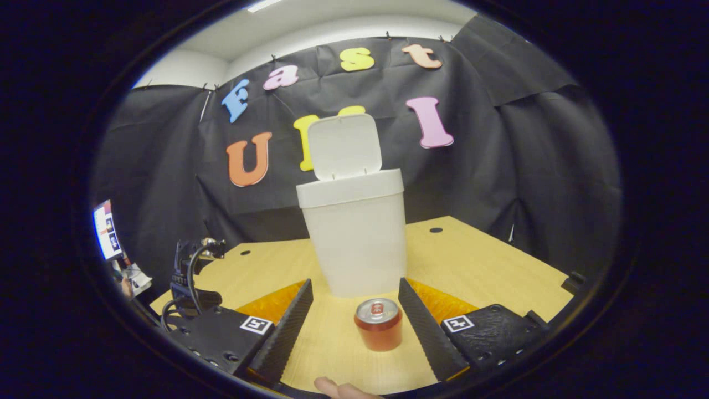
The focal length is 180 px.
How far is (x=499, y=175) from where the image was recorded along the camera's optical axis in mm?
645

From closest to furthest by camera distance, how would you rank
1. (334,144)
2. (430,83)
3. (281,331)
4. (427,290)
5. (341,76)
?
(281,331)
(427,290)
(334,144)
(430,83)
(341,76)

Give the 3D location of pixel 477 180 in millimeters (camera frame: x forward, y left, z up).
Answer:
(696, -584, 136)

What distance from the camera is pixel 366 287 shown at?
1.121ft

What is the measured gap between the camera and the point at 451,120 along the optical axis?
2.138 feet

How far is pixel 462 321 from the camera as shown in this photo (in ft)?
0.201

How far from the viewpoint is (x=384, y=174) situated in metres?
0.291

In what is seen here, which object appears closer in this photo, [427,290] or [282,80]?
[427,290]

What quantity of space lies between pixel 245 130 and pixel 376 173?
0.911m

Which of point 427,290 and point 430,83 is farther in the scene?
point 430,83

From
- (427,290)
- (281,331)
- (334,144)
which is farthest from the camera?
(334,144)

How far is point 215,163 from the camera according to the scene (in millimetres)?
768

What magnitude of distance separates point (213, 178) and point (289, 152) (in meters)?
0.527

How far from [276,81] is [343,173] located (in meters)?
0.880

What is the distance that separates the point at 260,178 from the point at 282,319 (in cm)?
86.5

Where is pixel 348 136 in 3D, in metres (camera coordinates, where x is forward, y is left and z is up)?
(0.445, 0.020, 0.212)

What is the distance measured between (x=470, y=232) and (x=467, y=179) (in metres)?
0.320

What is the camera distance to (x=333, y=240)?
315 mm

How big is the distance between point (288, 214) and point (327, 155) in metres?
0.472

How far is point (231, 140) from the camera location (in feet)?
2.516

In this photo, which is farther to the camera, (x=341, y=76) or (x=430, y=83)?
(x=341, y=76)

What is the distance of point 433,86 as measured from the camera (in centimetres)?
62.5

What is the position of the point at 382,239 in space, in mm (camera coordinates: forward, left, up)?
(318, -49, -72)
